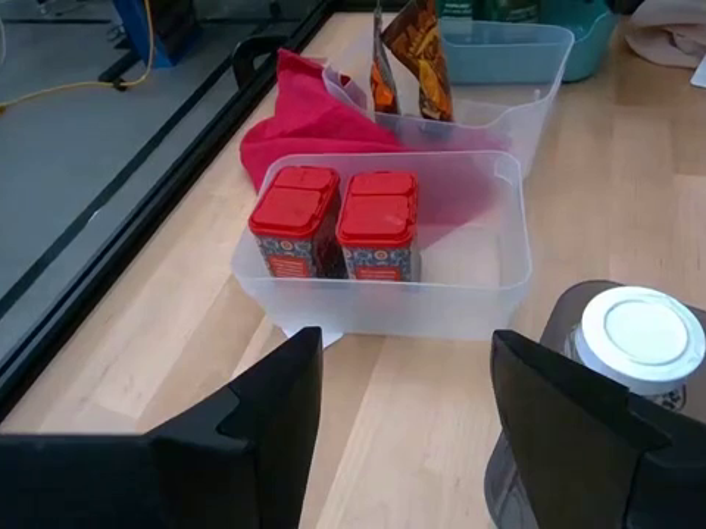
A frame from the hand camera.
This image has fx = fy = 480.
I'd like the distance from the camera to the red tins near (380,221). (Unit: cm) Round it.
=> Approximately 29 cm.
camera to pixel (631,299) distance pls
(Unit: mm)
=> Estimated at 202 mm.
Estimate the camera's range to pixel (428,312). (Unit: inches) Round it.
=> The camera is 12 in from pixel (428,312).
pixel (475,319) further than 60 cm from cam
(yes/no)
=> no
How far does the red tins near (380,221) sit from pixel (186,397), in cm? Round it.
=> Roughly 18 cm.
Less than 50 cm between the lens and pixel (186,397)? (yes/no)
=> yes
